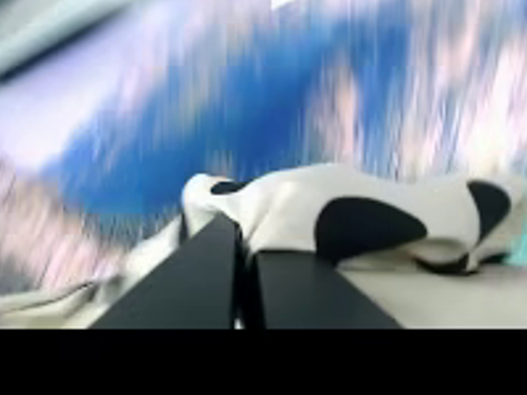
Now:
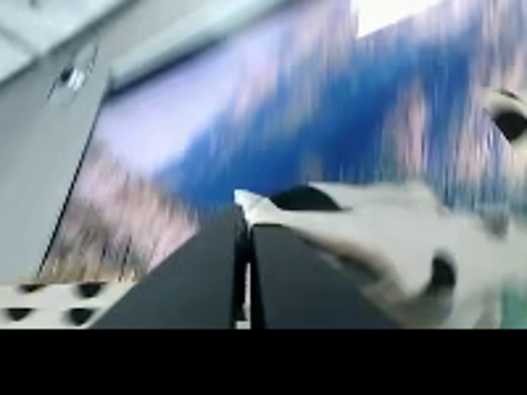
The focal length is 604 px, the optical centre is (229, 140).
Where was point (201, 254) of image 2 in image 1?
on the gripper
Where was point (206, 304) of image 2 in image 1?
on the gripper
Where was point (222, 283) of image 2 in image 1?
on the gripper
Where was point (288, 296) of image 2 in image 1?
on the gripper
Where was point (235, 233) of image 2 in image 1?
on the gripper
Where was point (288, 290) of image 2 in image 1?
on the gripper
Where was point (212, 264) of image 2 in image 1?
on the gripper
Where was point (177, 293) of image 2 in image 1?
on the gripper
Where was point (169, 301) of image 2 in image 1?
on the gripper
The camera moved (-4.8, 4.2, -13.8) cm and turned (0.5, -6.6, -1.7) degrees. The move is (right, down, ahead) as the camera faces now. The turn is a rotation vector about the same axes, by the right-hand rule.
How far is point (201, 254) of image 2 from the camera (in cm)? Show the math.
Match in image 1: it moves with the camera, so can't triangulate
Estimated depth: about 16.1 cm
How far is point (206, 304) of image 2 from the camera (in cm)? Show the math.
Match in image 1: it moves with the camera, so can't triangulate
Estimated depth: about 13.7 cm
